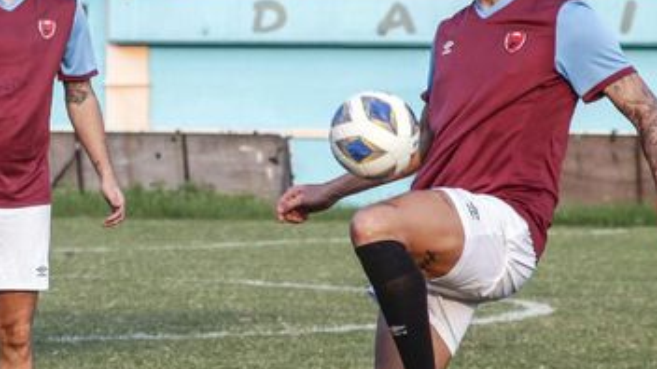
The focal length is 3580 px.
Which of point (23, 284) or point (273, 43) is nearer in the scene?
point (23, 284)

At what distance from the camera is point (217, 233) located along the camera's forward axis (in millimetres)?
36905

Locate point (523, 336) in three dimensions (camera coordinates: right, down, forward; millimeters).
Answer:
(1160, 905, 21346)

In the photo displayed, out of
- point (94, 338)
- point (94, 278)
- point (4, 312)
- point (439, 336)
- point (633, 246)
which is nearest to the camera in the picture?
point (439, 336)

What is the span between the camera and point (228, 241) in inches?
1381

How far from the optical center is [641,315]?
23.4 metres

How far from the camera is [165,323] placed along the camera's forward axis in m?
22.4

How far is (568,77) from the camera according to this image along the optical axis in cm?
1085

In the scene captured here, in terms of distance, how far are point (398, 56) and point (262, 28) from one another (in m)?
1.86

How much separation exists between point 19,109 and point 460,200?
263cm

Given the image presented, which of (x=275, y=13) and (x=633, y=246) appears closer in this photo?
(x=633, y=246)

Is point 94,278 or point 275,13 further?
point 275,13

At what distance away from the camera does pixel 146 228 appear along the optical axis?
38.3 meters

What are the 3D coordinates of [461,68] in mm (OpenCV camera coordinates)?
(409, -358, 10991)

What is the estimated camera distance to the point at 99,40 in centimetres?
4821

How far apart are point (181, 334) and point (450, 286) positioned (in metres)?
10.7

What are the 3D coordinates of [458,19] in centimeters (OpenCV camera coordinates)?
(41, -52, 1127)

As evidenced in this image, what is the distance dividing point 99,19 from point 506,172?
37.7 metres

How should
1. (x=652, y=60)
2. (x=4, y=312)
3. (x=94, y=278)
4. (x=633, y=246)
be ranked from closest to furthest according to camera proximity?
(x=4, y=312), (x=94, y=278), (x=633, y=246), (x=652, y=60)

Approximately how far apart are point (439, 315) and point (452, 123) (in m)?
0.59

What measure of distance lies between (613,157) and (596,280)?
44.7 feet

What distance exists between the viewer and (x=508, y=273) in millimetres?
10696

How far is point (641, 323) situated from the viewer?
22.6 m
